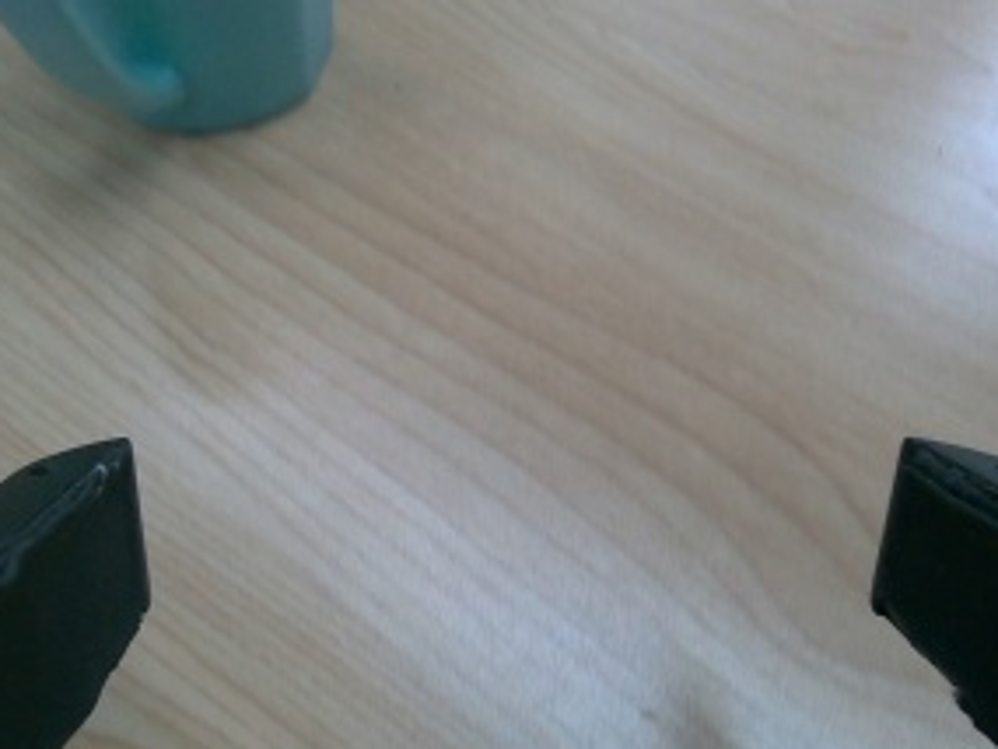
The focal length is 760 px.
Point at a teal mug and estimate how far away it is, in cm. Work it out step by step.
Pixel: (201, 64)
Opposite edges: (40, 66), (323, 66)
Span in pixels = 323 - 40 = 283 px
True span ≈ 7.3 cm
Distance from the camera = focal length * true span / span in pixels = 760 * 7.3 / 283 = 19.6 cm
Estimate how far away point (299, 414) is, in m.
0.164
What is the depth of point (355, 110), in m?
0.217
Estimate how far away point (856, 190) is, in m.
0.195
